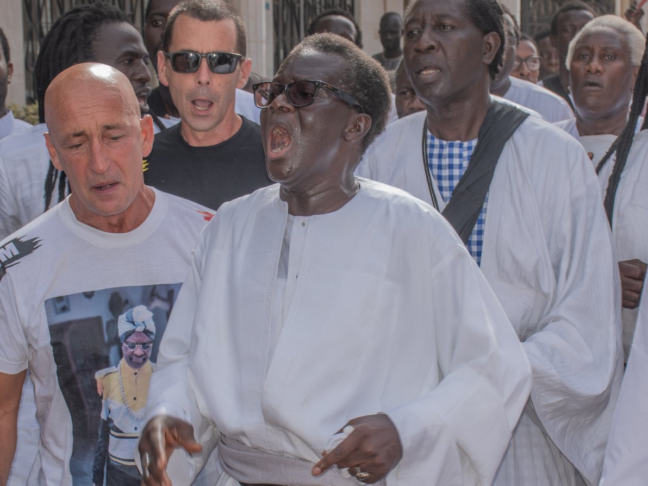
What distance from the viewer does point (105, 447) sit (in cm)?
286

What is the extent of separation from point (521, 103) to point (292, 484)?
13.9 feet

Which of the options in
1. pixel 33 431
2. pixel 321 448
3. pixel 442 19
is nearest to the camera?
pixel 321 448

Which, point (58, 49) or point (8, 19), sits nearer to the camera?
point (58, 49)

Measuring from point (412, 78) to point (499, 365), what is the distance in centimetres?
158

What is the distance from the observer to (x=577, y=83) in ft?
16.9

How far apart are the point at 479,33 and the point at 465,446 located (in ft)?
6.24

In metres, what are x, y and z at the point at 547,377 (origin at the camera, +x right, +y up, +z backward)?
(0.70, -0.42, -3.33)

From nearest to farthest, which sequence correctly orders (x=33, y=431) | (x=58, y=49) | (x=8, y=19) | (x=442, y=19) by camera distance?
(x=33, y=431) → (x=442, y=19) → (x=58, y=49) → (x=8, y=19)

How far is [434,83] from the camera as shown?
3.83 metres

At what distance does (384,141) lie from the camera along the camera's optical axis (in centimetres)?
408

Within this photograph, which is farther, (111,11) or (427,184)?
(111,11)

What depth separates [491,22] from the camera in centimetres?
397

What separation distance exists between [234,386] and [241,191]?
1.32m

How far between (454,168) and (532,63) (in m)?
5.39

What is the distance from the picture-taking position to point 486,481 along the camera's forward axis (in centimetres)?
262

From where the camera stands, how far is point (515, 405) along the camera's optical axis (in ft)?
8.61

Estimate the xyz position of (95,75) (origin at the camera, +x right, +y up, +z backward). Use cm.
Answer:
(-65, 48, -303)

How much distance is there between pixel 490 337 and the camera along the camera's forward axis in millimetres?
2556

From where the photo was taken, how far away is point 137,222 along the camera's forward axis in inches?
119

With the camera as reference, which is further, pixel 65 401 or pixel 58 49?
pixel 58 49

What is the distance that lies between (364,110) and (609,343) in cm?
122

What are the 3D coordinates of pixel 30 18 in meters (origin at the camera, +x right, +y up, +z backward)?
(-2.97, 2.27, -10.77)
